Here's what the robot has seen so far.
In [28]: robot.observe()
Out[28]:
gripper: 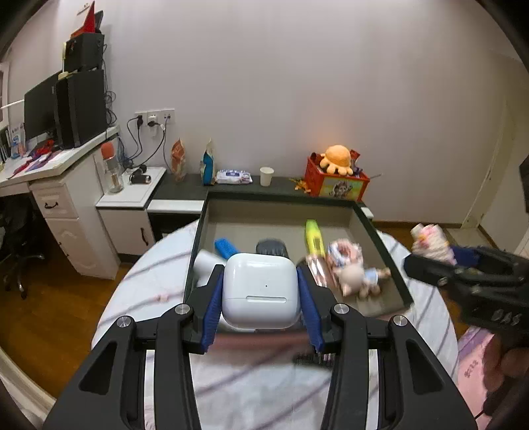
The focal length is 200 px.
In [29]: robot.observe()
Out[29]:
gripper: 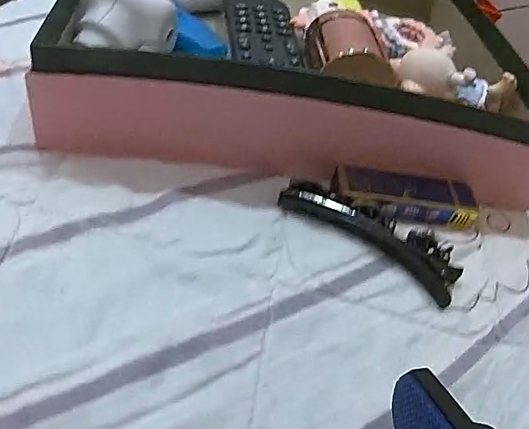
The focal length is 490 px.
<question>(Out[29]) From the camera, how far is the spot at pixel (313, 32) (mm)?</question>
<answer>about 275 millimeters</answer>
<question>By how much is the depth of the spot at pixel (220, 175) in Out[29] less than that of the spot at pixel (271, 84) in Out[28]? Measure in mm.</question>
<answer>657 millimeters</answer>
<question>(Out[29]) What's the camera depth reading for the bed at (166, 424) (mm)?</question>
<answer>about 150 millimeters</answer>
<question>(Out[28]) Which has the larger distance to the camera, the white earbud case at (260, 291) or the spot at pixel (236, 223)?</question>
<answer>the spot at pixel (236, 223)</answer>
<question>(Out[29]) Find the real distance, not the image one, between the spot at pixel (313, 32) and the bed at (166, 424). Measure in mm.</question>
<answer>about 226 millimeters</answer>
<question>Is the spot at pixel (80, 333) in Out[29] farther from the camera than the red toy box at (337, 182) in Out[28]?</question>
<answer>no</answer>
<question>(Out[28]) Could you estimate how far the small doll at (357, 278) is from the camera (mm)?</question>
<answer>about 250 millimeters</answer>
